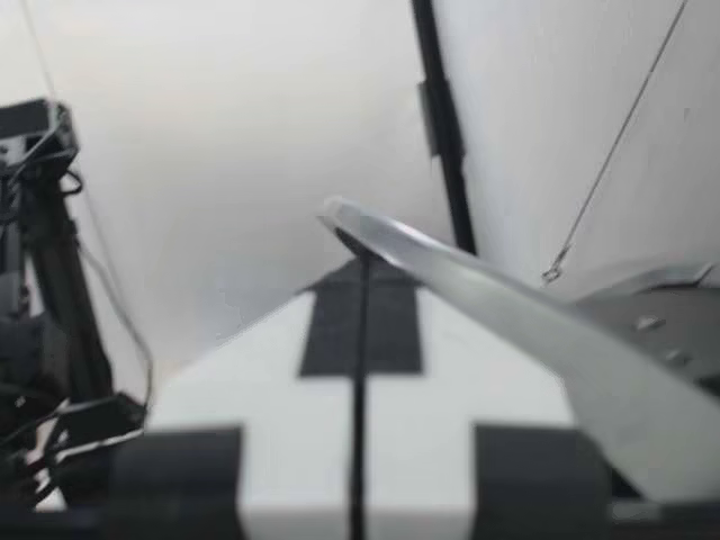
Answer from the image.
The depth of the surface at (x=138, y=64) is 75.8 centimeters.
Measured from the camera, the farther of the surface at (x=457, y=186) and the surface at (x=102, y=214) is the surface at (x=102, y=214).
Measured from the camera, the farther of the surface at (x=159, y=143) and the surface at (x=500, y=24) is the surface at (x=159, y=143).
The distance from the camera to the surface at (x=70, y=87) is 77.7 centimeters.
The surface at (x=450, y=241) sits 79.0 centimeters from the camera.
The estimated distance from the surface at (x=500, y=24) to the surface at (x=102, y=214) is 49.8 centimeters.
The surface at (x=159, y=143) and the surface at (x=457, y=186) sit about 33.0 centimeters from each other.
